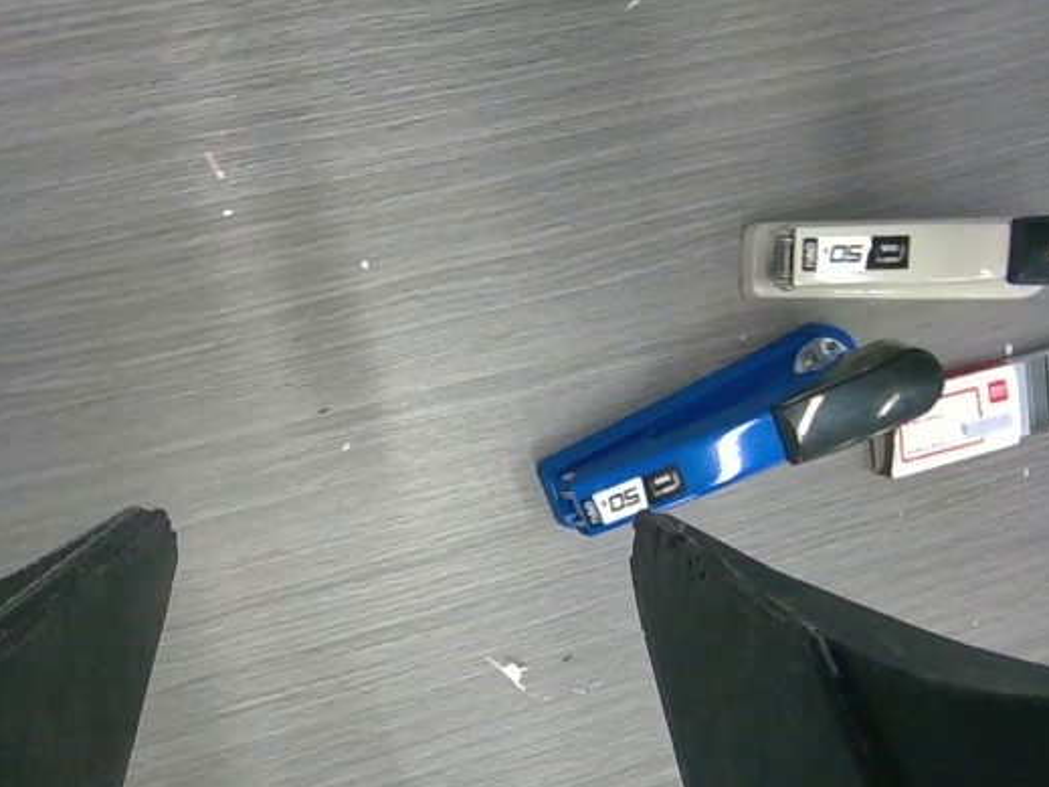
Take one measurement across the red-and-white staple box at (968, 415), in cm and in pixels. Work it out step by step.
Physical span ≈ 4.1 cm
Endpoints: (956, 371), (979, 455)
Span in the image = √((979 - 956)² + (455 - 371)²) = 87 px
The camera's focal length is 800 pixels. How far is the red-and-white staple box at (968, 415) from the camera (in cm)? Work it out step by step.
Distance = focal length · physical span / span in the image = 800 · 4.1 / 87 = 37.7 cm
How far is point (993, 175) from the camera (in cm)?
35.6
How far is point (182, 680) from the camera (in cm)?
32.7
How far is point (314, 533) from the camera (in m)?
0.327
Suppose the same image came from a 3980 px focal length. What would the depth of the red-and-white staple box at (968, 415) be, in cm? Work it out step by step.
Distance = focal length · physical span / span in the image = 3980 · 4.1 / 87 = 187.6 cm
